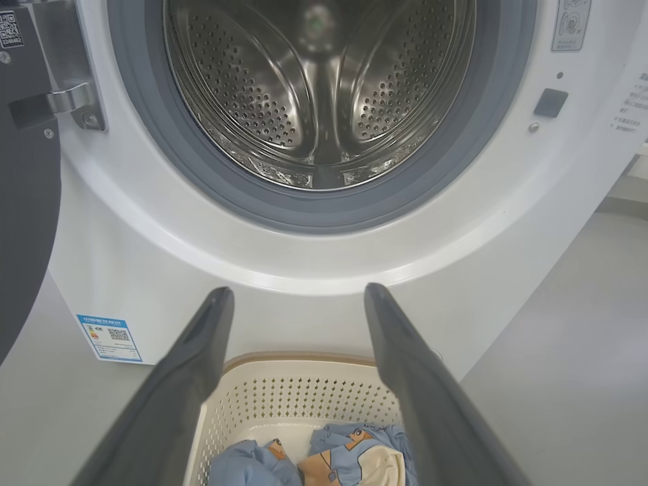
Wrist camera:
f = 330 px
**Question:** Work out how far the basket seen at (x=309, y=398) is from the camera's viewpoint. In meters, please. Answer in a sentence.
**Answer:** From where the picture was taken, the basket seen at (x=309, y=398) is about 0.47 meters away.

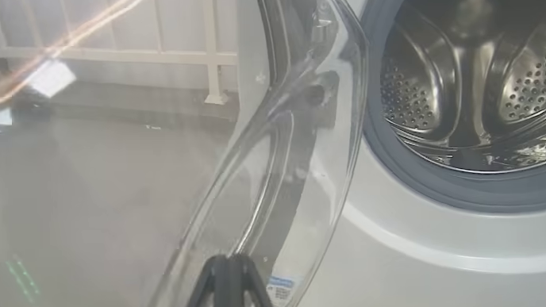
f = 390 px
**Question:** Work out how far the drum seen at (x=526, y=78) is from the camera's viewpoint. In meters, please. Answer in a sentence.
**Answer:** From where the picture was taken, the drum seen at (x=526, y=78) is about 0.66 meters away.

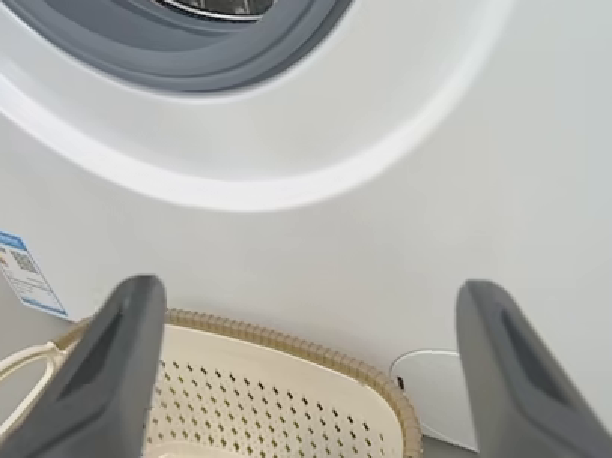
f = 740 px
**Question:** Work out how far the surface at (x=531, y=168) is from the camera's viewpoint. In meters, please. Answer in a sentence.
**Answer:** From where the picture was taken, the surface at (x=531, y=168) is about 0.34 meters away.

